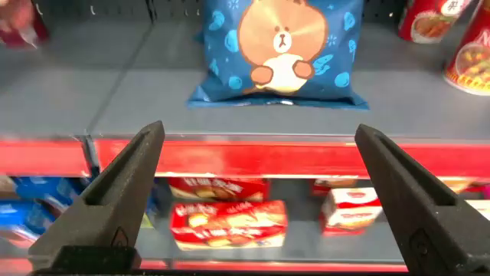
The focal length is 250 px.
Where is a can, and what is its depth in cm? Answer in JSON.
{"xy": [429, 16], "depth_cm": 38.7}
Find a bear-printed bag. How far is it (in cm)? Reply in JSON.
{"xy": [279, 45], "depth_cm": 27.1}
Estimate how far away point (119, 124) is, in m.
0.28
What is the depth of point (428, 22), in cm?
39.3
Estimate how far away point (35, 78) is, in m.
0.34
